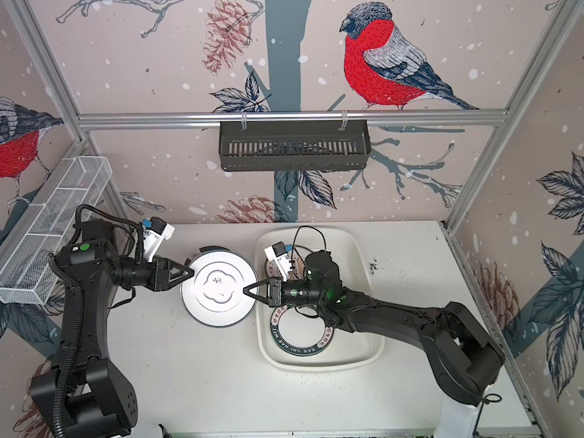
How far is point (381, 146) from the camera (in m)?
1.04
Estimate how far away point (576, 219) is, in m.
0.73
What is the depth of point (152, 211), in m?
1.23
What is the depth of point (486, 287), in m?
1.07
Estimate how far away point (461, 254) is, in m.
1.21
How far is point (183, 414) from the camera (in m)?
0.84
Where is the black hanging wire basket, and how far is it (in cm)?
(243, 148), 95.5 cm
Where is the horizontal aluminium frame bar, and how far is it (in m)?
(87, 120), 0.941 m
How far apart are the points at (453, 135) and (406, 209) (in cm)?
29.5
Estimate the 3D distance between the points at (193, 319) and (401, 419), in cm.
55.6
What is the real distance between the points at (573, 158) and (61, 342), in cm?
103.4
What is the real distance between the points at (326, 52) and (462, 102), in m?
0.41
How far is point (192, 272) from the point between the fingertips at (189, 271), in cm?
2.1
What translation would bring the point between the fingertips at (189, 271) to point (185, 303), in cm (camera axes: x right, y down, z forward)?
-0.9, 7.4, -0.2
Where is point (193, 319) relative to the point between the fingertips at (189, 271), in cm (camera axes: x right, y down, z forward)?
0.9, 11.0, -0.2
